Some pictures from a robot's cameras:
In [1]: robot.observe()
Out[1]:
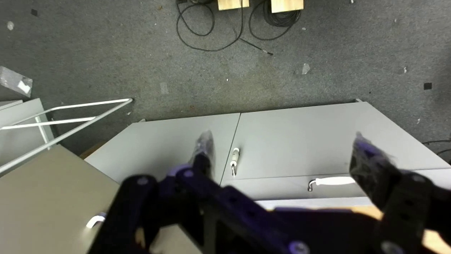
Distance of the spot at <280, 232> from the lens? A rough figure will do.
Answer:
7 centimetres.
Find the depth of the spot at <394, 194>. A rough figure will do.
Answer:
10 centimetres.
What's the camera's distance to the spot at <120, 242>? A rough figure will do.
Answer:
8 centimetres.
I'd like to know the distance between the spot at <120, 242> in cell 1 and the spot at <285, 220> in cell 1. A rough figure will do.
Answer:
5 centimetres.
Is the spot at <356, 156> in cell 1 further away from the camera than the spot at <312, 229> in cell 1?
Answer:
Yes.
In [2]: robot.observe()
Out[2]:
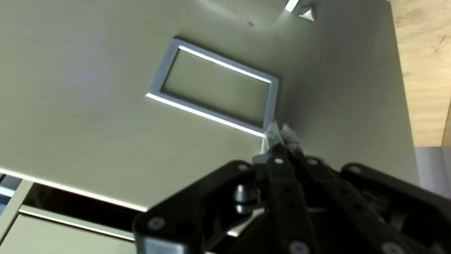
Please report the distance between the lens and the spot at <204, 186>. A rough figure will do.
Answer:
10 centimetres.
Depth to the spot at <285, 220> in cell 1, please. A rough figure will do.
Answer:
9 centimetres.
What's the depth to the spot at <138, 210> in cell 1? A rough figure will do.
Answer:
9 centimetres.
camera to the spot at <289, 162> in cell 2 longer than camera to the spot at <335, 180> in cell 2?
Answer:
Yes.
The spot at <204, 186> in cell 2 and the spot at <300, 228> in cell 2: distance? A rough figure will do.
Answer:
4 centimetres.
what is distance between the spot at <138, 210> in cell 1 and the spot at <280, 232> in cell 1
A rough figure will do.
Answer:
5 centimetres.
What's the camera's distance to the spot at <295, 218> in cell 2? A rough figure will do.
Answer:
8 centimetres.
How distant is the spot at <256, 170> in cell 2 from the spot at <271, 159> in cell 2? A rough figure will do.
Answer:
1 centimetre.
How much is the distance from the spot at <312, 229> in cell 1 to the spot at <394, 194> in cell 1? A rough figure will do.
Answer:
4 centimetres.
